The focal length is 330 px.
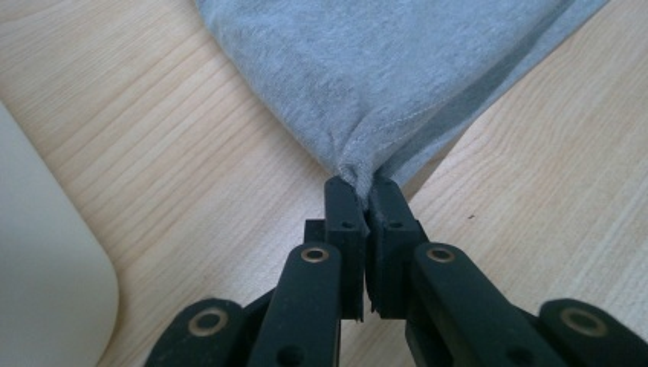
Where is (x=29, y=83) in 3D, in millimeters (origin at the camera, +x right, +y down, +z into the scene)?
(-155, -52, 173)

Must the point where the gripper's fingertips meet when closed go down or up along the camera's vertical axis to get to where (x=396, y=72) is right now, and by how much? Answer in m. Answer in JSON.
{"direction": "up", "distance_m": 0.052}

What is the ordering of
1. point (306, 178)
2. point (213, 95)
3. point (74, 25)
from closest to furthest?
point (306, 178) → point (213, 95) → point (74, 25)

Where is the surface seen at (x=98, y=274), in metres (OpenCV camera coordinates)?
(-0.080, 0.032, 0.116)

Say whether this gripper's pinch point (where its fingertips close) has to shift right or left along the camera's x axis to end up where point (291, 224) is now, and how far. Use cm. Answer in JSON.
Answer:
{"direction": "left", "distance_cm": 2.3}

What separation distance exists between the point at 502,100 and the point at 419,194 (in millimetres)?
55

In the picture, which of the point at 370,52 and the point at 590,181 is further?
the point at 370,52

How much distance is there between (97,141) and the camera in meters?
0.154

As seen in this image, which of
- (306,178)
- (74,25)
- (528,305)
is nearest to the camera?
(528,305)

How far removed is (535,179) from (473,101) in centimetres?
3.7

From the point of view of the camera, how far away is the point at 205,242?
0.129m

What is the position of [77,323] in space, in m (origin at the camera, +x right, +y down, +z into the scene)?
(-0.078, 0.044, 0.104)

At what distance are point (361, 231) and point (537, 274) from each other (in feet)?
0.240

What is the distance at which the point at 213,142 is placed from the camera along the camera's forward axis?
14.6 cm

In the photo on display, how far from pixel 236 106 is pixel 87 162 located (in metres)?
0.072

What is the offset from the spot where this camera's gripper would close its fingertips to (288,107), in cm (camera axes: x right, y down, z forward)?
(-2.4, -3.7, 1.7)

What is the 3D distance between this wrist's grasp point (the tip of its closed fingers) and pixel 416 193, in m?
0.028

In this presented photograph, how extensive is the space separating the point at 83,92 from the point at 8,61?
0.186 feet

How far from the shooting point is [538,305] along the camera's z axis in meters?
0.107

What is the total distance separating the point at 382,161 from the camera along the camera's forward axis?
0.111 m

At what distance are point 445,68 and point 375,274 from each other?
0.090 meters

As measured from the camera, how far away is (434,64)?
133 mm

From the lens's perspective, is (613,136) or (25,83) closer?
(613,136)

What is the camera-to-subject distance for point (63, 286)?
105mm

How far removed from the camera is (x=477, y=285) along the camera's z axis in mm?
61

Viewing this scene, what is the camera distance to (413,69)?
134 millimetres
